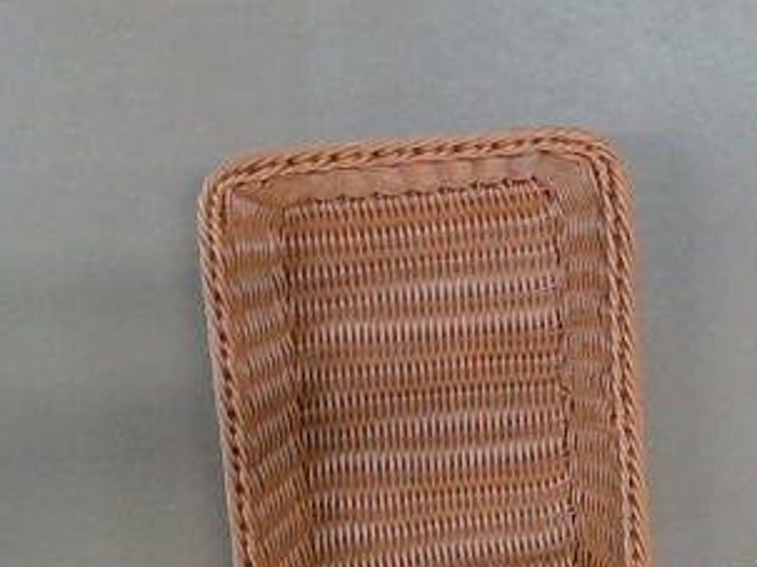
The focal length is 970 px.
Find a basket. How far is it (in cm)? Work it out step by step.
Position in the image: (420, 300)
Edge pixels: (222, 438), (638, 406)
Apparent span = √((638 - 222)² + (438 - 406)²) = 417 px
Real span ≈ 24.3 cm
Distance = focal length × real span / apparent span = 970 × 24.3 / 417 = 56.5 cm
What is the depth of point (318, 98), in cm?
60.0
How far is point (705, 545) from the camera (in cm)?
63.7
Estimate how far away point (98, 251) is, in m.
0.608
